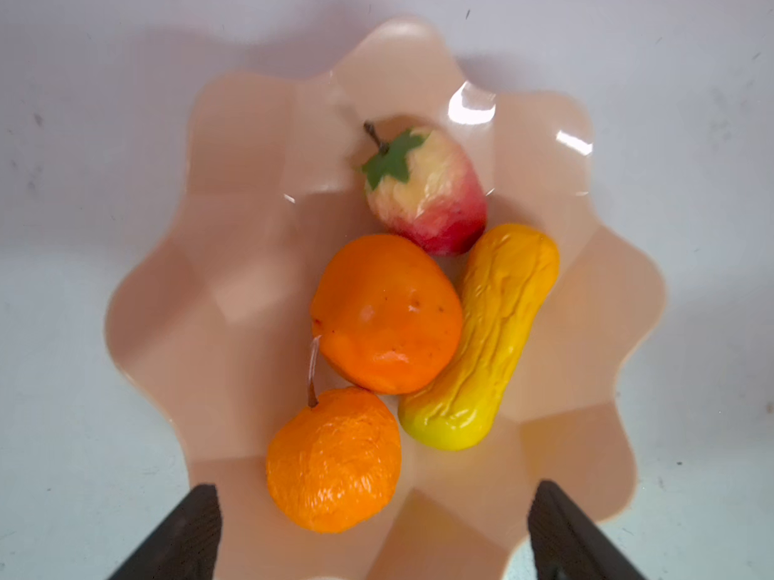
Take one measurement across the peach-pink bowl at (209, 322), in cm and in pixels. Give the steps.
True span ≈ 23.5 cm
Edges: (277, 78), (503, 571)
Span in the image = sqrt((503 - 277)^2 + (571 - 78)^2) = 542 px
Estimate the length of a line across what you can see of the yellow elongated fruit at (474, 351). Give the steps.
True span ≈ 11.5 cm
Edges: (430, 446), (533, 228)
Span in the image = sqrt((533 - 430)^2 + (446 - 228)^2) = 241 px
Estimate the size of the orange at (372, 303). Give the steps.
True span ≈ 6.9 cm
Edges: (329, 263), (442, 367)
Span in the image = sqrt((442 - 329)^2 + (367 - 263)^2) = 154 px
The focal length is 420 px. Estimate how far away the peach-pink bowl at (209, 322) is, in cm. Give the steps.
Depth = focal length * true span / span in the image = 420 * 23.5 / 542 = 18.2 cm
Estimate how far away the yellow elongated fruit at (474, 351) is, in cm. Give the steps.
Depth = focal length * true span / span in the image = 420 * 11.5 / 241 = 20.0 cm
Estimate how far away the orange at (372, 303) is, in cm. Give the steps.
Depth = focal length * true span / span in the image = 420 * 6.9 / 154 = 18.8 cm
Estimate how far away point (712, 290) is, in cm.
31.4
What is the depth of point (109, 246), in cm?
22.3
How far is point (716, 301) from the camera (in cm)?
31.3
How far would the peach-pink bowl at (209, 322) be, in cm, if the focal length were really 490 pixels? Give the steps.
Depth = focal length * true span / span in the image = 490 * 23.5 / 542 = 21.2 cm
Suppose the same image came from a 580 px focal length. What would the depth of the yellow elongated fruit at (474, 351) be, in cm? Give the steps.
Depth = focal length * true span / span in the image = 580 * 11.5 / 241 = 27.7 cm
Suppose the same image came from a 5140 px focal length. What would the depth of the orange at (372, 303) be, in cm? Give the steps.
Depth = focal length * true span / span in the image = 5140 * 6.9 / 154 = 230.3 cm
